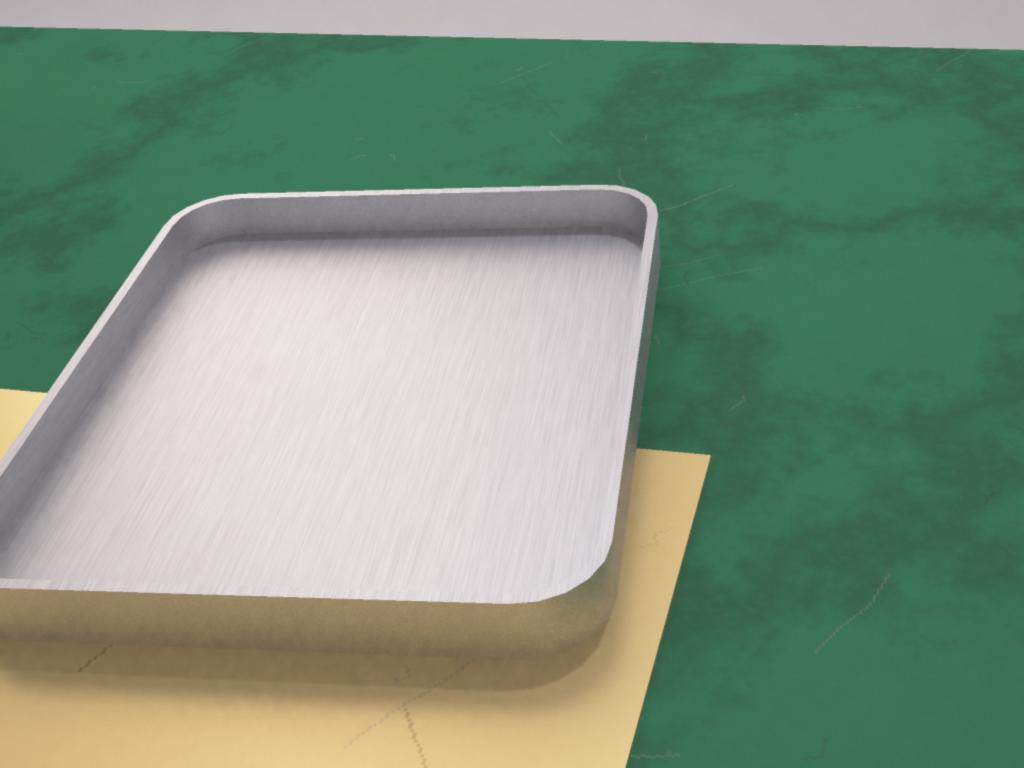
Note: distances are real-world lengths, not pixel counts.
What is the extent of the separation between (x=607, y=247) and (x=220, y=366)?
3.91 inches

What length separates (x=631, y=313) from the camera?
0.324 m

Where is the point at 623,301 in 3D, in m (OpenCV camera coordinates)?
(0.026, -0.019, 0.329)

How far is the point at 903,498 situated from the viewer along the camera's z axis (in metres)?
0.269

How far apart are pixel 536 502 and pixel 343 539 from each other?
3.8 centimetres

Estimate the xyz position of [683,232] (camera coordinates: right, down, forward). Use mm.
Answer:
(44, -39, 360)

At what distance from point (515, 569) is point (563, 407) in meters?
0.050

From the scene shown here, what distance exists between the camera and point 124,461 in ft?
0.982

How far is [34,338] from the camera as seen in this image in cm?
35.3

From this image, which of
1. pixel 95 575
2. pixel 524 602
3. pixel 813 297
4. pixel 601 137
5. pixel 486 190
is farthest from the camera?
pixel 601 137

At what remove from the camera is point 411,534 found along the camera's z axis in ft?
0.886

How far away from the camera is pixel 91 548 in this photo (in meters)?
0.277

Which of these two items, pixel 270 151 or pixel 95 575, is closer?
pixel 95 575

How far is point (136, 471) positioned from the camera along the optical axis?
0.296 m

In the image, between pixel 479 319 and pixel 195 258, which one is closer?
pixel 479 319

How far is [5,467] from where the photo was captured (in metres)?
0.284

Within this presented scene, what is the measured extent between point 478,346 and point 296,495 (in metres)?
0.060

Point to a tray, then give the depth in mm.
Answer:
(346, 429), 300 mm
